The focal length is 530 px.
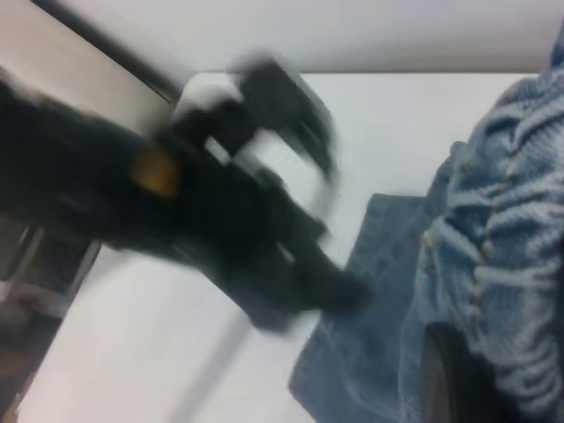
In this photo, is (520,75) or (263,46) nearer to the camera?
(520,75)

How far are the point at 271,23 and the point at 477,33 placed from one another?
0.23 metres

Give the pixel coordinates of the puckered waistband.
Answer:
[502,256]

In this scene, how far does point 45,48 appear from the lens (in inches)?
30.42

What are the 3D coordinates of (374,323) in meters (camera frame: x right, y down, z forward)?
(0.073, 0.080, 0.402)

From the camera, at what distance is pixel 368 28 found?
1.674ft

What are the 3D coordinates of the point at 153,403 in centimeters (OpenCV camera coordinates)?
(-13.3, 20.1, 58.1)

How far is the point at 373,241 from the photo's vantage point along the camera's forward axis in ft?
1.43

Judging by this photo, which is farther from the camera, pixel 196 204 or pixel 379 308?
pixel 379 308

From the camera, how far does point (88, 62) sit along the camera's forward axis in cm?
82.5

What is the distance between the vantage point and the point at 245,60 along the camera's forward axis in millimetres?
708

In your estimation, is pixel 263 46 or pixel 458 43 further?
pixel 263 46

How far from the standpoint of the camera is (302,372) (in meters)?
0.44

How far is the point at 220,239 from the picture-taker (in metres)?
0.25

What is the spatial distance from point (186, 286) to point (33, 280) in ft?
3.49

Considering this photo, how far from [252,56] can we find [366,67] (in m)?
0.17

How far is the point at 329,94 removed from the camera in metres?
0.58

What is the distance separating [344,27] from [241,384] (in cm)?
35.5
